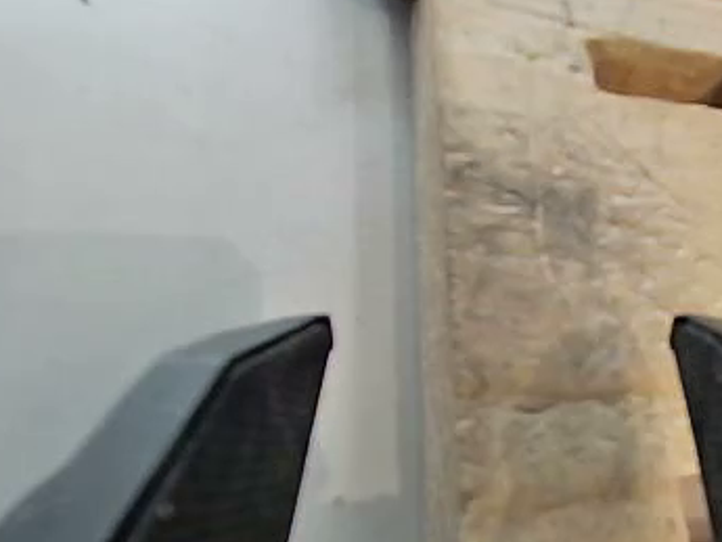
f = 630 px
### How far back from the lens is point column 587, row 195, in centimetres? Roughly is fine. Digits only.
11

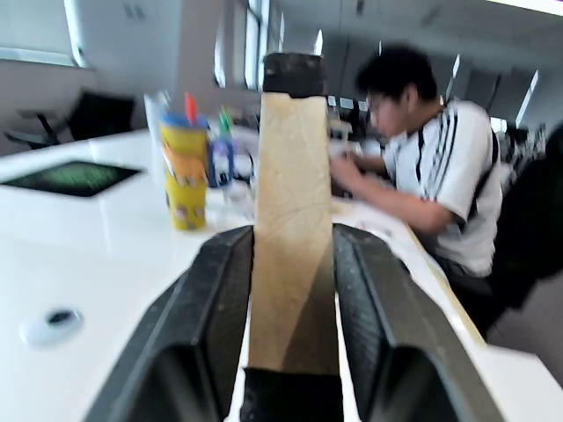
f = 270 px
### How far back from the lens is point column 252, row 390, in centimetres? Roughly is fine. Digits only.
8

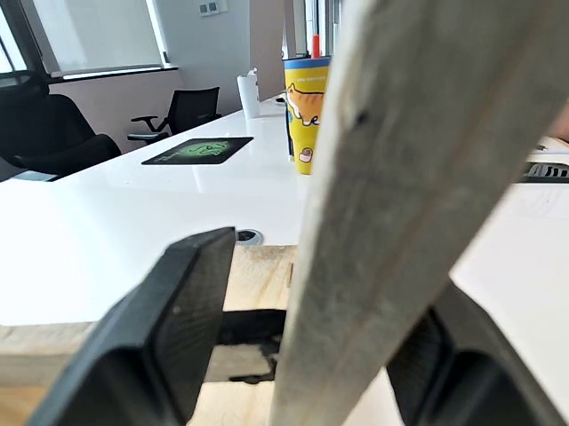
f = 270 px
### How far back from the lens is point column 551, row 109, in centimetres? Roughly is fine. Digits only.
4

